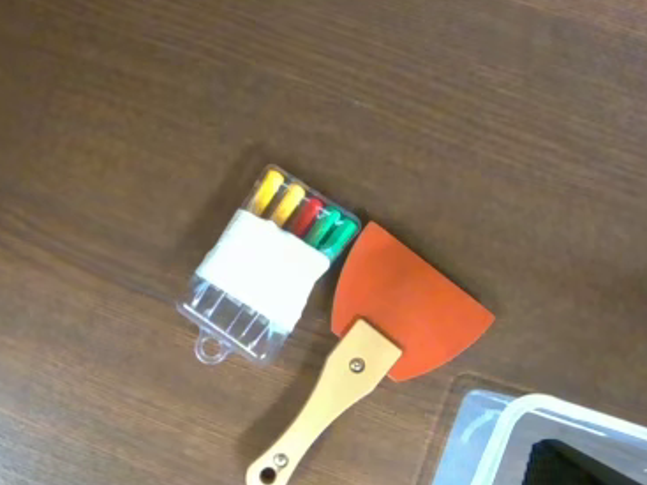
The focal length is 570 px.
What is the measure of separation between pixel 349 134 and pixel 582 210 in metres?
0.159

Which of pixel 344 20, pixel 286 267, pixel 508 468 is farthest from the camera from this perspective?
pixel 344 20

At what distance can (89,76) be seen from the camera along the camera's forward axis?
385mm

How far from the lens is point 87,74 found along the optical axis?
385 mm

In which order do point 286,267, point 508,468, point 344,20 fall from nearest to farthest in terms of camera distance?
point 286,267
point 508,468
point 344,20

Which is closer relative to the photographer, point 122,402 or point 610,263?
point 122,402

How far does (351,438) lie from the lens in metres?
0.368

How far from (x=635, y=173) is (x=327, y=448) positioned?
0.268 m

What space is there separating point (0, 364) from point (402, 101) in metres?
0.323

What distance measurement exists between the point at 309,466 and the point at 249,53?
278mm

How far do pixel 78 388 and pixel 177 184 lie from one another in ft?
0.498

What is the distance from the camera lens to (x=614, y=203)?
0.395 meters

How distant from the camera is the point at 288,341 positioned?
14.57 inches

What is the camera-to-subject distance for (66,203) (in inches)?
14.73

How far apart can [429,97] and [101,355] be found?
278mm

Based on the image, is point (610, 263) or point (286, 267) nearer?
point (286, 267)

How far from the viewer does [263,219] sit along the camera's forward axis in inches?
14.41

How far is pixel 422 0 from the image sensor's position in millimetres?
404

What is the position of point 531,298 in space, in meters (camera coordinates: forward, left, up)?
(0.385, -0.133, -0.037)

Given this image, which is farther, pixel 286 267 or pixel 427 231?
pixel 427 231

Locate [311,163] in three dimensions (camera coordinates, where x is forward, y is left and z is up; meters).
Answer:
(0.387, 0.009, 0.053)

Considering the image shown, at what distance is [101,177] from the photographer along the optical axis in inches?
14.87

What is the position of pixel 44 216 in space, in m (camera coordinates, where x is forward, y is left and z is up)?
(0.372, 0.190, 0.018)
